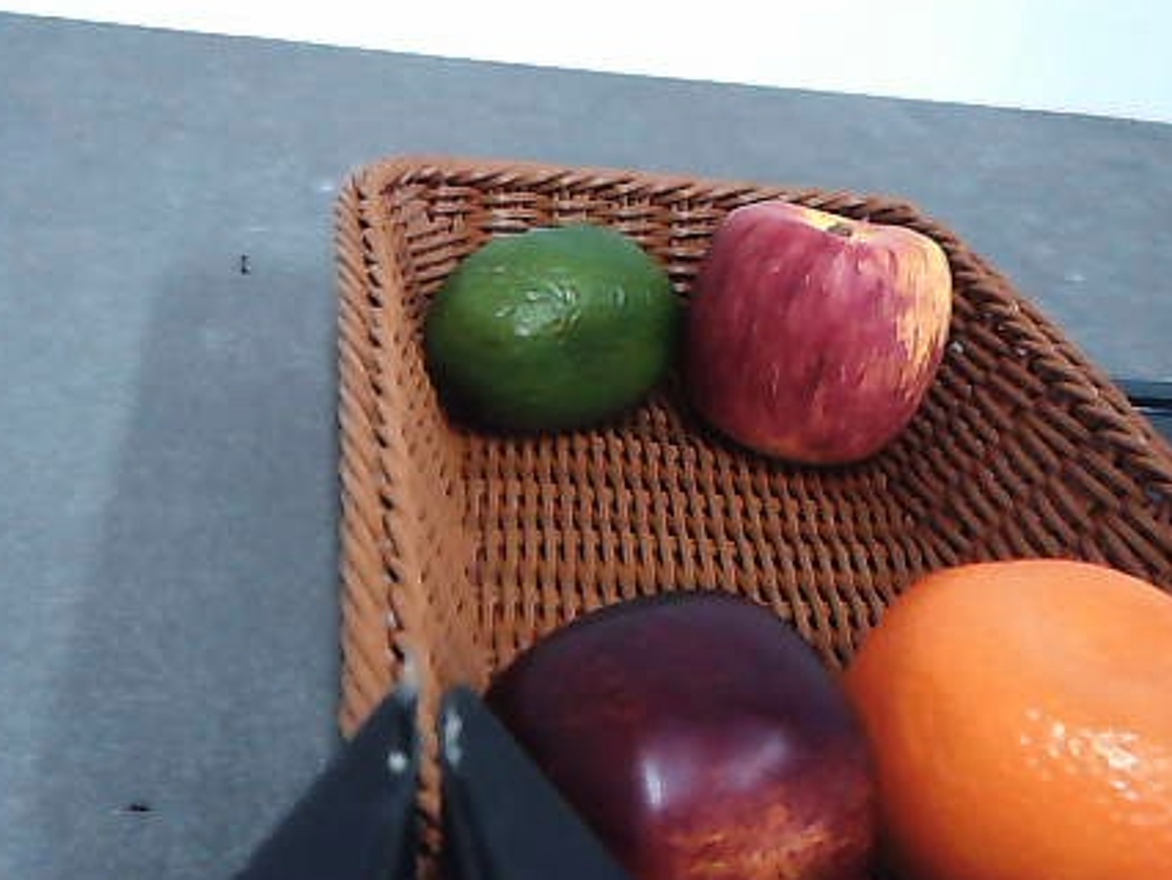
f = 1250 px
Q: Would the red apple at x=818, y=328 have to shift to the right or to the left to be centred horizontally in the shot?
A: left
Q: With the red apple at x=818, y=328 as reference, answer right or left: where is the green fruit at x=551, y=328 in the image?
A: left
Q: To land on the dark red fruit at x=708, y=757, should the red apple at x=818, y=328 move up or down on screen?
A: down
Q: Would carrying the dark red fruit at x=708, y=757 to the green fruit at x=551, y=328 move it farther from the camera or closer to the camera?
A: farther
